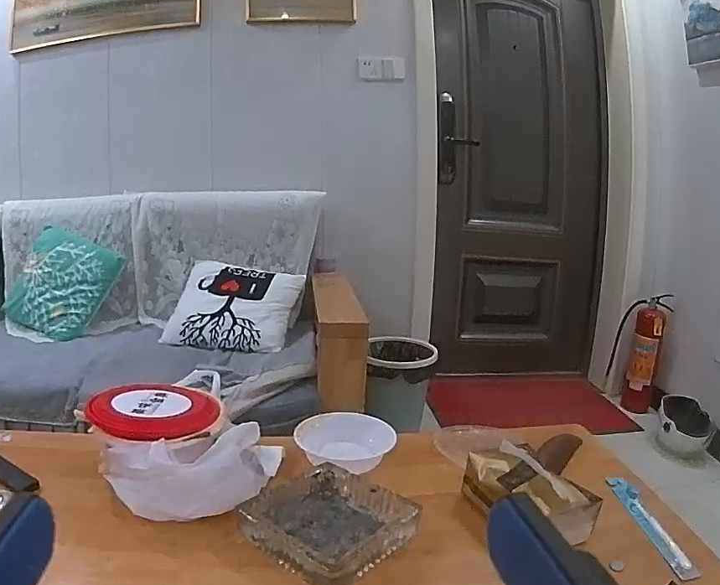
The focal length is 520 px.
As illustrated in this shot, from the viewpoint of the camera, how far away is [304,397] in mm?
1209

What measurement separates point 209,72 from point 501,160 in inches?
49.25

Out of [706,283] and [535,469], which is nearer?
[535,469]

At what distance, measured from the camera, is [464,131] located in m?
2.097

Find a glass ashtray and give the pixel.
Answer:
[329,525]

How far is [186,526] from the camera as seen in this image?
518mm

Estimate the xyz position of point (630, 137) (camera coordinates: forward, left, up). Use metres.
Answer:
(1.996, -1.226, 0.703)

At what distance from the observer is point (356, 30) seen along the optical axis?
5.782 feet

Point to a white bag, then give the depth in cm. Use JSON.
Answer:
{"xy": [183, 480], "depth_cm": 49.7}

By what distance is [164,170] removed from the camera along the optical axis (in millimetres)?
1768

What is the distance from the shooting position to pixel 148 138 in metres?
1.736

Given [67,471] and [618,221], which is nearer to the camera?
[67,471]

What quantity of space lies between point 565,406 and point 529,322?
1.455 feet

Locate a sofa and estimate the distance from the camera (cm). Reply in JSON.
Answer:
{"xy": [106, 313], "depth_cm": 165.0}

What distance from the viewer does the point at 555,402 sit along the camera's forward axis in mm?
2078

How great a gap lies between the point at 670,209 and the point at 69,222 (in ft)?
7.970

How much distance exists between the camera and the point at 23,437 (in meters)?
0.669

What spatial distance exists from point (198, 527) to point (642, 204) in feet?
7.284

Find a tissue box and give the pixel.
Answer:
(531, 485)

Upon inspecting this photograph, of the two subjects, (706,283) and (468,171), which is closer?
(706,283)

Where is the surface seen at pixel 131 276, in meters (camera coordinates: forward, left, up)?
(1.675, 0.796, 0.069)
